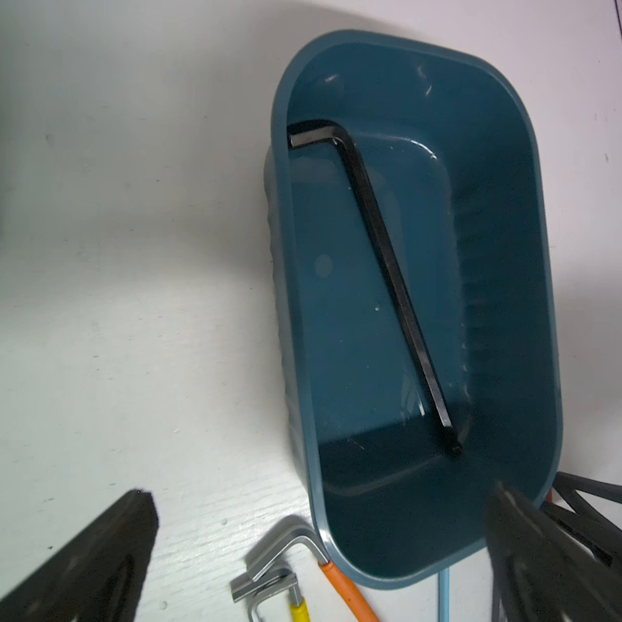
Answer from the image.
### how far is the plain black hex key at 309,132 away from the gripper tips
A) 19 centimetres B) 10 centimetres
A)

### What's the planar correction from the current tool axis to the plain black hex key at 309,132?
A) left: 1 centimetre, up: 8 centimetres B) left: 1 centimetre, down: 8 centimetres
A)

